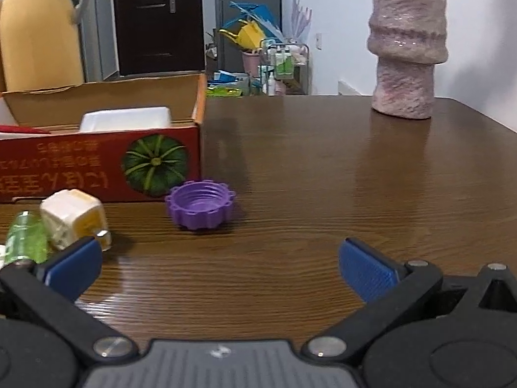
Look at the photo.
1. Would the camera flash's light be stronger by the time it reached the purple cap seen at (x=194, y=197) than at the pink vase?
yes
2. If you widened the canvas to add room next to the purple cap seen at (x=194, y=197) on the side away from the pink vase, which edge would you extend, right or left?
left
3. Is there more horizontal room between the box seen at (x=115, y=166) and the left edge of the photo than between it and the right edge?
no
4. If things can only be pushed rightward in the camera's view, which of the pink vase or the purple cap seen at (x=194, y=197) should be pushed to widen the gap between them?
the pink vase
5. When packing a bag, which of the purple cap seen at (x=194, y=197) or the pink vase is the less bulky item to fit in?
the purple cap
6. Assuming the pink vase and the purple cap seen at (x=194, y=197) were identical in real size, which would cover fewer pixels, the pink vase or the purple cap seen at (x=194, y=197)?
the pink vase
